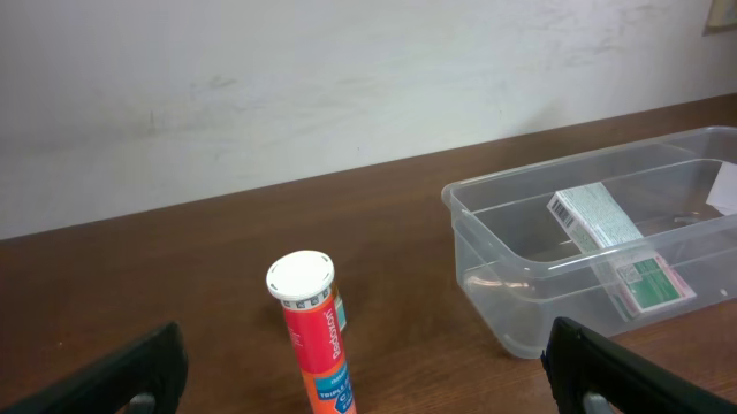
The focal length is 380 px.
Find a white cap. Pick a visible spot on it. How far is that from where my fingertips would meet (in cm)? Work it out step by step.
Where the fingertips would meet: pixel (365, 340), depth: about 9.5 cm
White cap: pixel (301, 274), depth: about 18.3 cm
Forward = object depth - fingertip depth = 18.3 - 9.5 = 8.8 cm
Right of the fingertips: about -3.2 cm
Down from the fingertips: about -0.1 cm
Total distance = sqrt(forward^2 + right^2 + down^2) = sqrt(8.8^2 + (-3.2)^2 + (-0.1)^2) = 9.4 cm
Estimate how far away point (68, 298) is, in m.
0.415
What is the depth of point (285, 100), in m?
0.569
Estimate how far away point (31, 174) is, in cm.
53.0
